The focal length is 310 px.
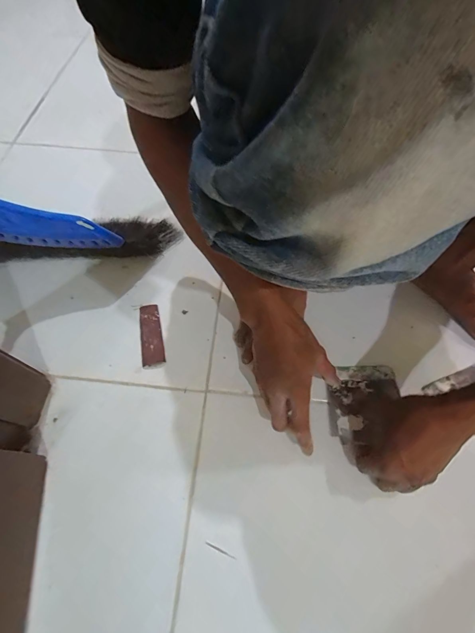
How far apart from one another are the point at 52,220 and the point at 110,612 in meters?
0.461

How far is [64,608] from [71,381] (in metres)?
0.253

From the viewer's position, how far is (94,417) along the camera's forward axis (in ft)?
1.405

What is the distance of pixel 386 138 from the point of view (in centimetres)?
7.3

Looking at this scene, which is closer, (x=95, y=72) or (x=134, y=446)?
(x=134, y=446)

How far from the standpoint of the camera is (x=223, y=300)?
513 millimetres

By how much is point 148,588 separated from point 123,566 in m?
0.036

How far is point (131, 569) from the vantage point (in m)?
0.349

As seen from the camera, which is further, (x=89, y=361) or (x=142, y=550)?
(x=89, y=361)

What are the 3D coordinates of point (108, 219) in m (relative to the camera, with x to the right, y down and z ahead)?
(-0.243, -0.183, 0.585)

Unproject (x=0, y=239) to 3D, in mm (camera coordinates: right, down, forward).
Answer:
(-341, -112, 448)

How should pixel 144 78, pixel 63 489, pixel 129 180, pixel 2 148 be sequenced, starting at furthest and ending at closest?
pixel 2 148
pixel 129 180
pixel 63 489
pixel 144 78

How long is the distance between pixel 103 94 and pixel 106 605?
3.605ft

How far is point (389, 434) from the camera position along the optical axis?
0.347 metres

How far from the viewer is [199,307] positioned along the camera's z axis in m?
0.507

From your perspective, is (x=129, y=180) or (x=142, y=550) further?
(x=129, y=180)

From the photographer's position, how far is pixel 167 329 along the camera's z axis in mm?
484

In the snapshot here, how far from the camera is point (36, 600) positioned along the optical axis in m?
0.329

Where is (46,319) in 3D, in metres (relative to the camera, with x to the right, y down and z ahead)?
(-0.303, 0.005, 0.494)

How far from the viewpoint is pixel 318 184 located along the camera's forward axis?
0.283 ft

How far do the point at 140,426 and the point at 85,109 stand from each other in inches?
34.19

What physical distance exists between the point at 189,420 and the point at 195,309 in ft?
0.567

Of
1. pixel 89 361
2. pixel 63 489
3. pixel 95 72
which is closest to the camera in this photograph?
pixel 63 489
